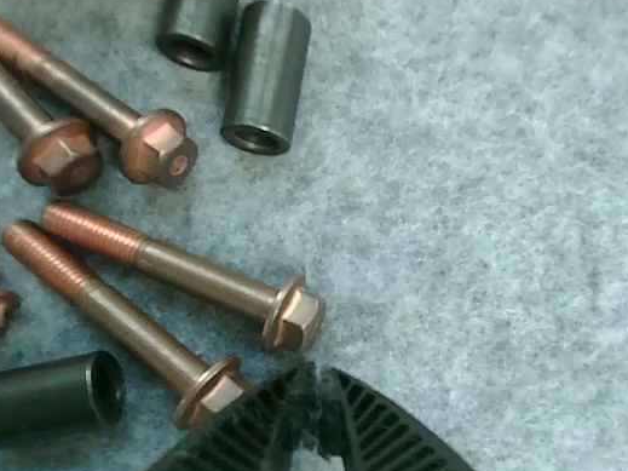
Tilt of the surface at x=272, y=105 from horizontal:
18°
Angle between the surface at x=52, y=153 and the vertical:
80°
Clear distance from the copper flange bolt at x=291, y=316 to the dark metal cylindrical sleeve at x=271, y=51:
1 inch
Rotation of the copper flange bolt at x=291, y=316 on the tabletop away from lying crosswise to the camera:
29°
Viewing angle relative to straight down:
12°
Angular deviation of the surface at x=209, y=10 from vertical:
72°
